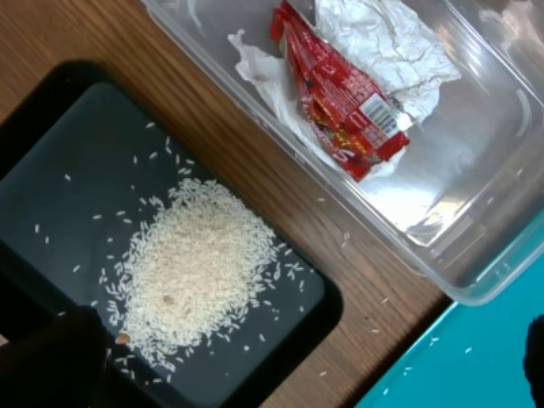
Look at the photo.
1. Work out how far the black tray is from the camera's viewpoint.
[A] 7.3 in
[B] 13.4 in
[B] 13.4 in
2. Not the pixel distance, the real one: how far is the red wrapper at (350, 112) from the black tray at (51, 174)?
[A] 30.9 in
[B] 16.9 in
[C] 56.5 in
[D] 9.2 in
[D] 9.2 in
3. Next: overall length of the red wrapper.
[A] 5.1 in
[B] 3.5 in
[A] 5.1 in
